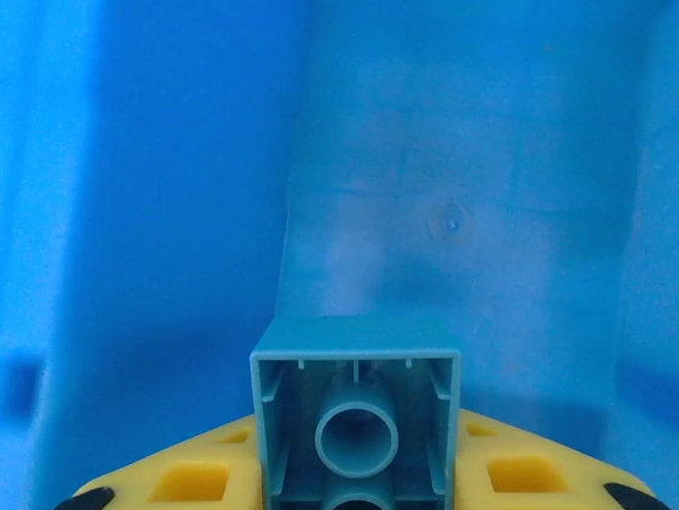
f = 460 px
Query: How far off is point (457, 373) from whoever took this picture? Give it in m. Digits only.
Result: 0.067
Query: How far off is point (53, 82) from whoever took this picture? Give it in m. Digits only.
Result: 0.074
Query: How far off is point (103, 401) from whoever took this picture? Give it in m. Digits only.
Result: 0.082
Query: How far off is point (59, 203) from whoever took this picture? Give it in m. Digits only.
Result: 0.072
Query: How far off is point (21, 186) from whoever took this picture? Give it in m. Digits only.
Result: 0.074
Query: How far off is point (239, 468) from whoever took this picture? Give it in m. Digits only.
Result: 0.069
